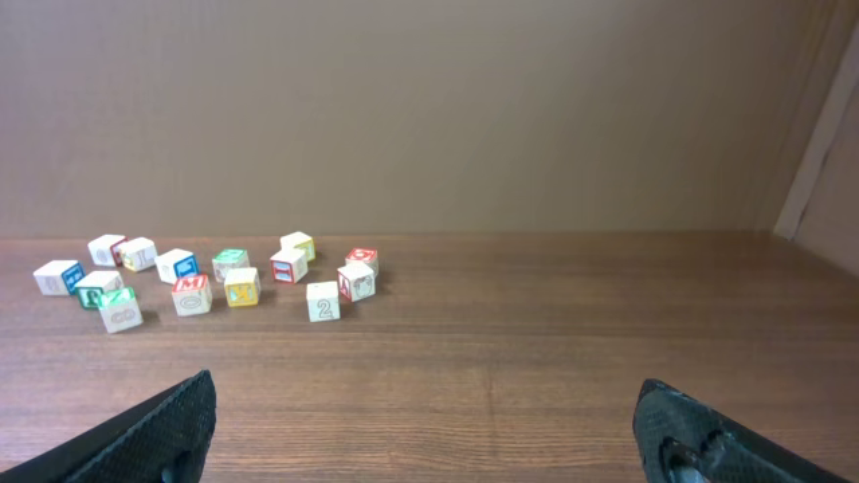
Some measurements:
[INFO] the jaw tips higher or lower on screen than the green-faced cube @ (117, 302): lower
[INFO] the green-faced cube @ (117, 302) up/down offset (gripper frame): 6.2 in down
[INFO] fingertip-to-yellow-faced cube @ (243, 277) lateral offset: 7.7 in to the left
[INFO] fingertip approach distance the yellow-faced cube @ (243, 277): 13.0 in
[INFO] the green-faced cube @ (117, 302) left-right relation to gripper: left
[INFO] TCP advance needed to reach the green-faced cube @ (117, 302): 11.0 in
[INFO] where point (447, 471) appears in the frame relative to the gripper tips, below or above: below
